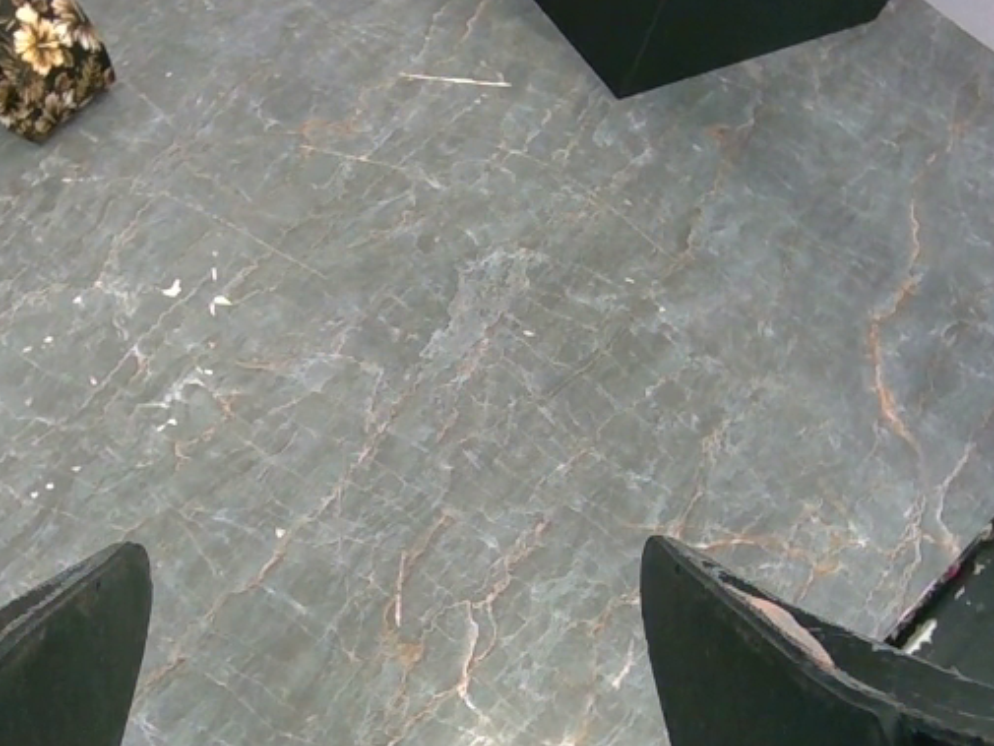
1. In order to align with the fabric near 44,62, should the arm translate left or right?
Left.
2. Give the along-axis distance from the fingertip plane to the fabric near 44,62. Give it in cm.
34.1cm.
